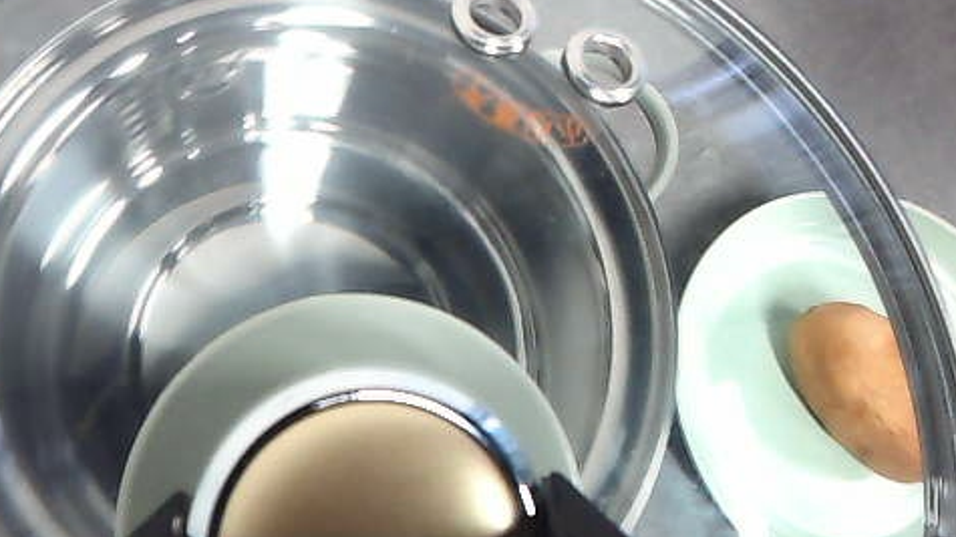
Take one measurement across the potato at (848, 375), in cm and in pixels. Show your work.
True size ≈ 8.4 cm
Opposite edges: (829, 304), (875, 471)
Apparent size = √((875 - 829)² + (471 - 304)²) = 173 px
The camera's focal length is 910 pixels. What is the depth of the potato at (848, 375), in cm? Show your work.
Depth = focal length × true size / apparent size = 910 × 8.4 / 173 = 44.2 cm
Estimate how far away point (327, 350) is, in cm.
12.4
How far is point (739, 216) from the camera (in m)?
0.488
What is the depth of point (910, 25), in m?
0.538
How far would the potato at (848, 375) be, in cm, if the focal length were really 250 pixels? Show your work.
Depth = focal length × true size / apparent size = 250 × 8.4 / 173 = 12.1 cm
